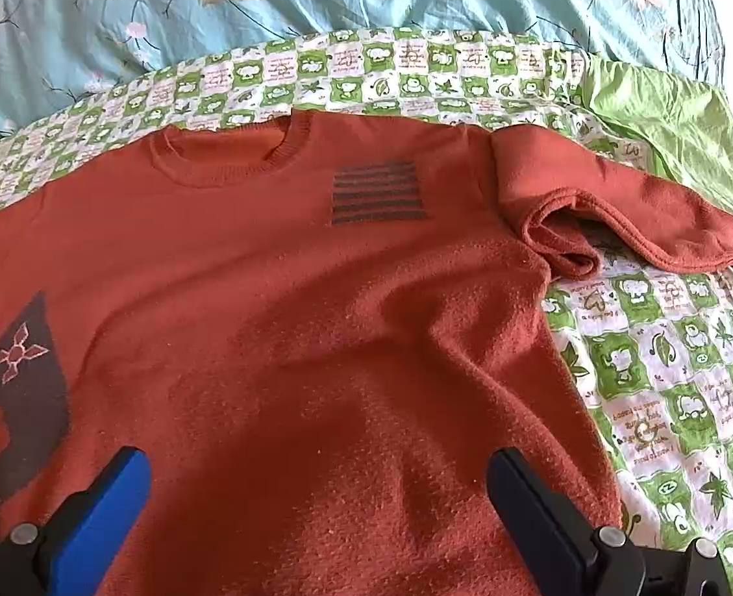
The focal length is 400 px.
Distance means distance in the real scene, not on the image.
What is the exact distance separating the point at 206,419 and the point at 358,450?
93mm

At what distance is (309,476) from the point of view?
0.170 metres

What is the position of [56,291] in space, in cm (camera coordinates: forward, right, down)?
(28.1, -27.5, -1.3)

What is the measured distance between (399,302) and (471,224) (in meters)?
0.088

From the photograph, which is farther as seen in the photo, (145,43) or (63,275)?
(145,43)

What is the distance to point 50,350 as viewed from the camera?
23.7 cm

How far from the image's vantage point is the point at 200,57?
1.549 feet

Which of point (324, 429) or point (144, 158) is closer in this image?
point (324, 429)

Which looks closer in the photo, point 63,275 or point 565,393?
point 565,393

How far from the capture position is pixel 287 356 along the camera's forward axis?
240 millimetres

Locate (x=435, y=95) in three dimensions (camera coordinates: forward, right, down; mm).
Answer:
(454, 92, -254)

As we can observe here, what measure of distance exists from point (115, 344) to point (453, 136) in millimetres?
349

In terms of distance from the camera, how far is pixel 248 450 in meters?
0.188

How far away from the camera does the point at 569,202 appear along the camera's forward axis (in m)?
0.248

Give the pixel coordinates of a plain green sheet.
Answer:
[712,154]

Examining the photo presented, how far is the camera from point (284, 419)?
0.201 m

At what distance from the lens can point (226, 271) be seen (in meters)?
0.299

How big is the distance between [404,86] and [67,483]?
20.69 inches
